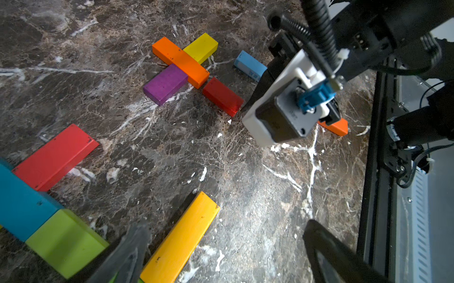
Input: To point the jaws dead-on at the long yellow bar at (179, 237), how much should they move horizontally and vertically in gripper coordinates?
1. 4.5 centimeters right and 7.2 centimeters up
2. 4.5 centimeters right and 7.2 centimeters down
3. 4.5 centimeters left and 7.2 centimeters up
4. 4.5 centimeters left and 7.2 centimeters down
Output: 4
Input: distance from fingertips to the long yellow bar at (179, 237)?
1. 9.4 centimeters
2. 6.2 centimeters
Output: 1
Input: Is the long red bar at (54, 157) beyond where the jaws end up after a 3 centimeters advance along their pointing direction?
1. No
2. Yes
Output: 2
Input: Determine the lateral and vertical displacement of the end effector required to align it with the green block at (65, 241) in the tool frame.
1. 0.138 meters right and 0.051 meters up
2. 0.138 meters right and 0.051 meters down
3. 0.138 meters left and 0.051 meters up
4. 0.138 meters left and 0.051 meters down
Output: 4
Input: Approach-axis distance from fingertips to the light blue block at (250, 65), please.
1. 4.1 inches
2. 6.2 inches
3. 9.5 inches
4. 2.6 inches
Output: 3
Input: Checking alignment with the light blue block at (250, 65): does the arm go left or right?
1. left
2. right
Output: 2
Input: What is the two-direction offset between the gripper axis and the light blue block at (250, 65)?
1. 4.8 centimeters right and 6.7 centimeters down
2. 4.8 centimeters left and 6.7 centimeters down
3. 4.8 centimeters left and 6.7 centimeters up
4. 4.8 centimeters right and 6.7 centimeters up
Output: 4
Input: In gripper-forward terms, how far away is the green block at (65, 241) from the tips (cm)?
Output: 2.3 centimeters
